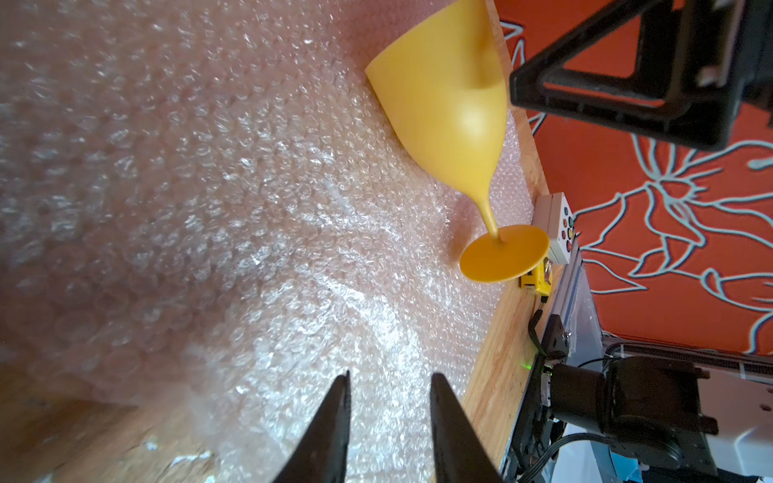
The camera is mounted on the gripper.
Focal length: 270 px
1. How much lateral travel brings the tool tip in line with the white button box near (559, 226)? Tell me briefly.
About 229 mm right.
2. How far ahead, along the approach direction, is the white button box near (559, 226) from the gripper fingers? Answer in a sentence.
The white button box near (559, 226) is 269 mm ahead.
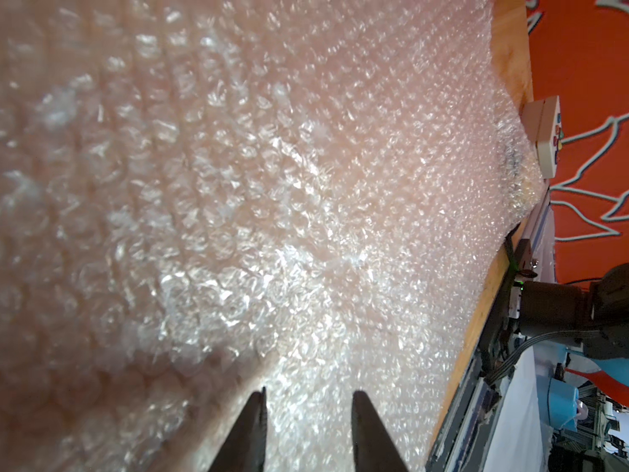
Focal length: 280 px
3. How much lateral travel brings the tool tip in line with the small white button box near (544, 131)? Tell me briefly.
About 283 mm right.
4. How far ahead, along the approach direction, is the small white button box near (544, 131) from the gripper fingers? Answer in a sentence.
The small white button box near (544, 131) is 299 mm ahead.
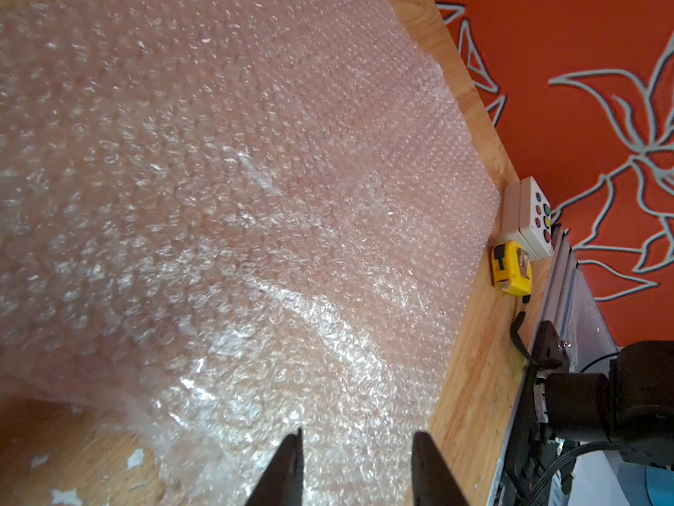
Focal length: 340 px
5. How much lateral travel brings the tool tip in line with the flat bubble wrap sheet near (184, 174)? Tell me briefly.
About 88 mm left.
6. How far ahead, along the approach direction, is the flat bubble wrap sheet near (184, 174) from the gripper fingers? Answer in a sentence.
The flat bubble wrap sheet near (184, 174) is 111 mm ahead.
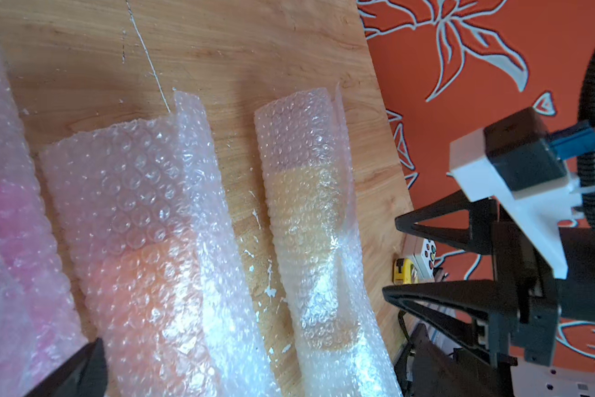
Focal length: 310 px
7. How much lateral travel brings the tool tip in line with the yellow goblet near (306, 203)? Tell me briefly.
About 47 mm right.
8. How far ahead, along the approach direction, is the yellow goblet near (306, 203) from the gripper fingers? Answer in a sentence.
The yellow goblet near (306, 203) is 197 mm ahead.
